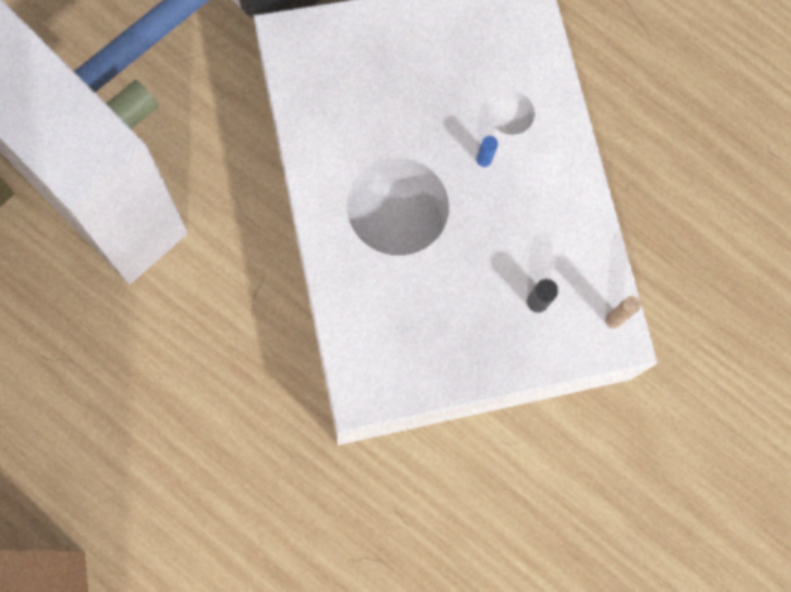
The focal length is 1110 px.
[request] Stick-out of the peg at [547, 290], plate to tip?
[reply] Roughly 0.7 inches.
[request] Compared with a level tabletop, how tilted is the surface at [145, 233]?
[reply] Roughly 90°.
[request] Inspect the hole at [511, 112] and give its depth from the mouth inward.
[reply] Roughly 0.3 inches.
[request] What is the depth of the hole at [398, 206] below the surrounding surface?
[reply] Roughly 1.0 inches.
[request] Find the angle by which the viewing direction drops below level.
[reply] Roughly 77°.
